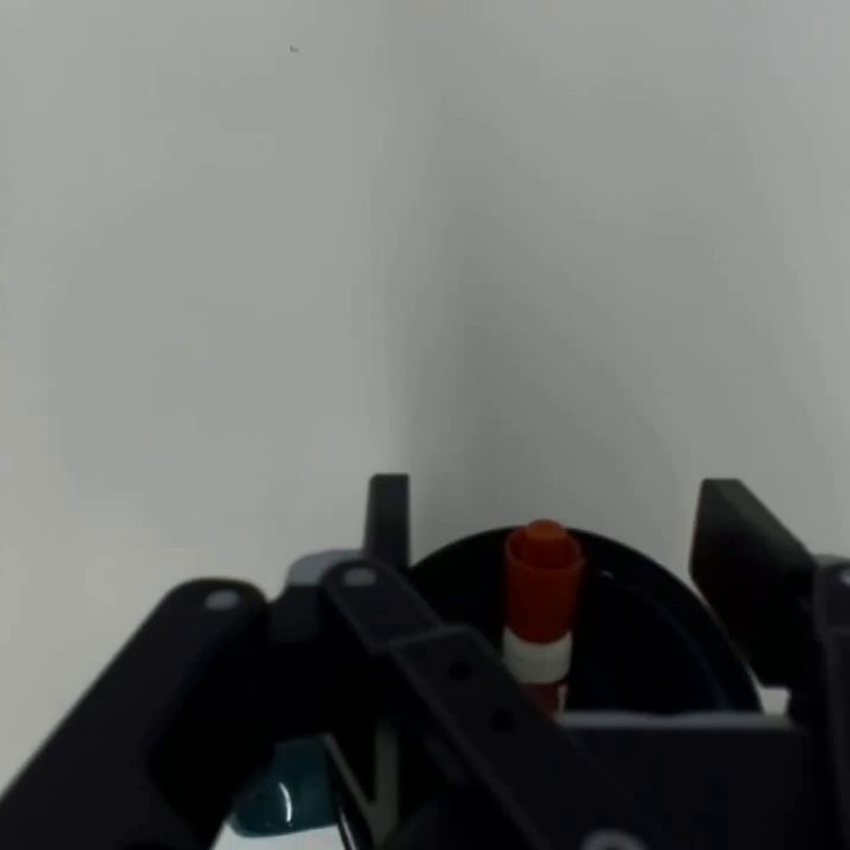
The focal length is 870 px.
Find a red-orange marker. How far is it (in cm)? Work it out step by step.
Pixel: (543, 562)
Opposite edges: (506, 615), (574, 616)
Size in pixels = sqrt((574 - 506)**2 + (616 - 615)**2) = 68 px
Real size ~ 1.5 cm
Distance = focal length * real size / size in pixels = 870 * 1.5 / 68 = 19.2 cm
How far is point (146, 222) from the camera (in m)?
0.352
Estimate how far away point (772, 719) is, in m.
0.098
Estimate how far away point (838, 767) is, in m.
0.079
